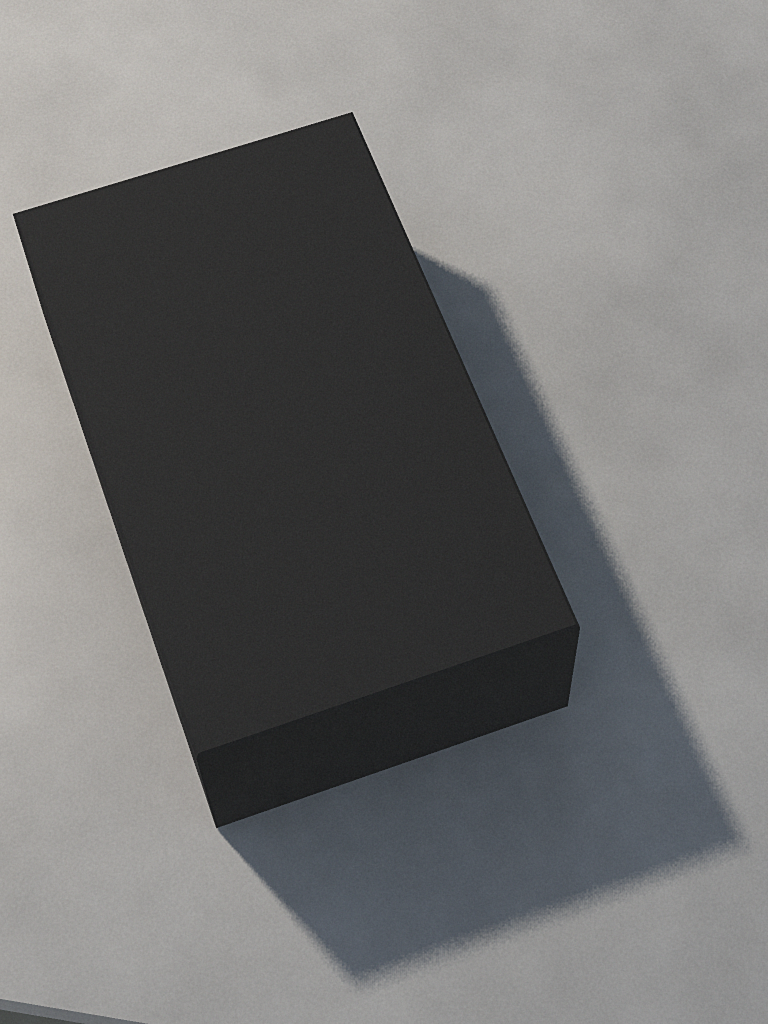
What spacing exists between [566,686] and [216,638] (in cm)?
8.8

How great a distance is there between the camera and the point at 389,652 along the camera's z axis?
46.6 centimetres

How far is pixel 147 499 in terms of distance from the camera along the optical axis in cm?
48.5

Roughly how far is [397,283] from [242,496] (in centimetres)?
6.9

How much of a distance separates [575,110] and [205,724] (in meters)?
0.231

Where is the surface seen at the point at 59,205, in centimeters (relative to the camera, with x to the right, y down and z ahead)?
(-8.2, -7.7, 52.3)

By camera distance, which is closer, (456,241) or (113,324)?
(113,324)

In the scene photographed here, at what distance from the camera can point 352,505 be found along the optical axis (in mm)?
483

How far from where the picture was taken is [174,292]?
0.511m

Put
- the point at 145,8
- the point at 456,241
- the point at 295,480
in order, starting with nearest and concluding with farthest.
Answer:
the point at 295,480 < the point at 456,241 < the point at 145,8

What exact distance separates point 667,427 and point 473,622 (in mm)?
106

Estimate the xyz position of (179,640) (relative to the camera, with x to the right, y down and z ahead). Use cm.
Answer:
(-4.6, 2.9, 46.8)

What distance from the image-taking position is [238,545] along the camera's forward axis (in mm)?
479

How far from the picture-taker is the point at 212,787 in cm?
47.5

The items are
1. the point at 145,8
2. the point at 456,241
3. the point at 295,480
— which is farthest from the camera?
the point at 145,8

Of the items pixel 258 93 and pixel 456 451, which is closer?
pixel 456 451

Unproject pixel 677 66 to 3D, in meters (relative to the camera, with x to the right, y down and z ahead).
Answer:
(0.085, -0.129, 0.602)

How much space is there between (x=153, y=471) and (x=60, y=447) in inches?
2.67

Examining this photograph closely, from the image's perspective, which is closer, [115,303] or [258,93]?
[115,303]

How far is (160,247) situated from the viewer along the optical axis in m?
0.517

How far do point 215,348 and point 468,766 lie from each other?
118mm

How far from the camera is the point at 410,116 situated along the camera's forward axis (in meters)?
0.595

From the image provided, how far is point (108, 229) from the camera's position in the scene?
520mm
